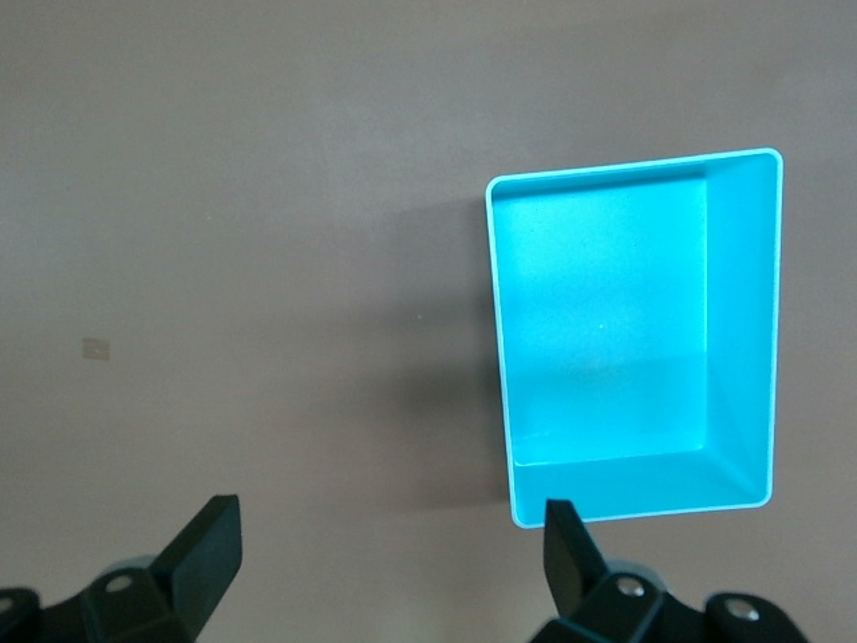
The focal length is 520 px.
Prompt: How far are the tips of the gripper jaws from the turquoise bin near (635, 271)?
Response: 17 inches

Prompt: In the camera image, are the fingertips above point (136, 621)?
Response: yes

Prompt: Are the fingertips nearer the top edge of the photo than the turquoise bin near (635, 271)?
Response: no

